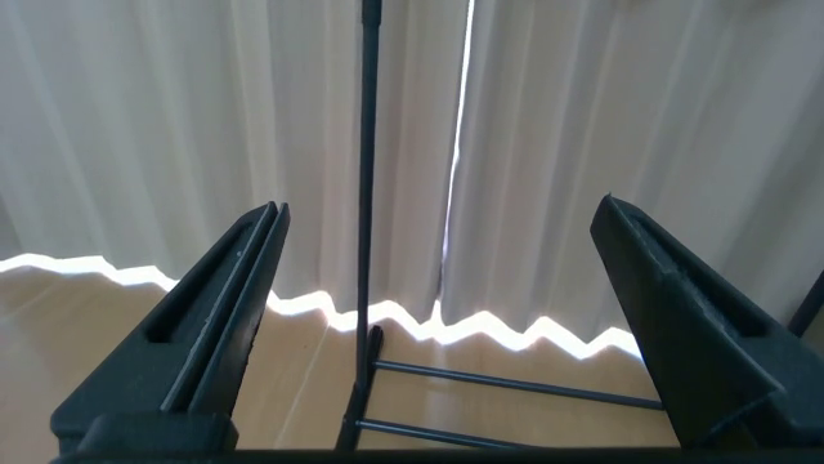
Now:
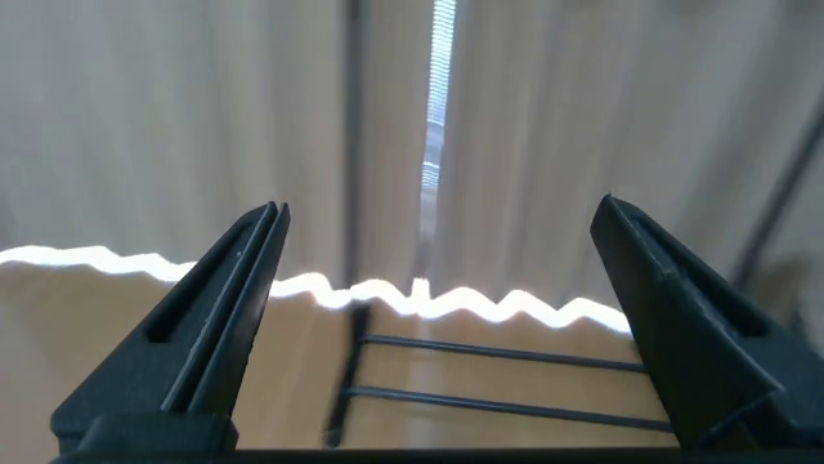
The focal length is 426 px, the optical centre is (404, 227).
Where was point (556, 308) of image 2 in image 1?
[587, 340]
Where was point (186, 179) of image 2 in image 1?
[193, 189]
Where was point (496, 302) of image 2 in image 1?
[521, 331]
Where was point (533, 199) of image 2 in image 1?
[562, 220]
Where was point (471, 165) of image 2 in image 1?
[496, 183]
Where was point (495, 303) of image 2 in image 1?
[519, 332]
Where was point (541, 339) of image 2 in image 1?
[564, 371]
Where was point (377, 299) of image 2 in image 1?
[391, 321]
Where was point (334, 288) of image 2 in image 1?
[343, 309]
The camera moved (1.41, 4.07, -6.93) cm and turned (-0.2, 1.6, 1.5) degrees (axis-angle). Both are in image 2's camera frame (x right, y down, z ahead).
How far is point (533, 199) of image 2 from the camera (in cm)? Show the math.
Same point in image 1: (562, 220)
Lens distortion: small
Without the rotation = (562, 220) rotated by (0.2, -1.6, -1.5) degrees = (548, 215)
Parallax in y = 215 − 199 = 16 px
Pixels from centre = 215 − 227 = -12 px
Depth = (focal length × move down − pixels from centre × move ahead) / parallax = (426 × 4.07 − (-12) × (-6.93)) / 16 = (1733.82 − 83.16) / 16 = 1650.66 / 16 = 103.2 cm
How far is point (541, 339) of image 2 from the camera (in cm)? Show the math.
Same point in image 1: (564, 371)
Lens distortion: small
Without the rotation = (564, 371) rotated by (0.2, -1.6, -1.5) degrees = (554, 364)
Parallax in y = 364 − 339 = 25 px
Pixels from centre = 364 − 227 = 137 px
Depth = (focal length × move down − pixels from centre × move ahead) / parallax = (426 × 4.07 − 137 × (-6.93)) / 25 = (1733.82 − (-949.41)) / 25 = 2683.23 / 25 = 107.3 cm
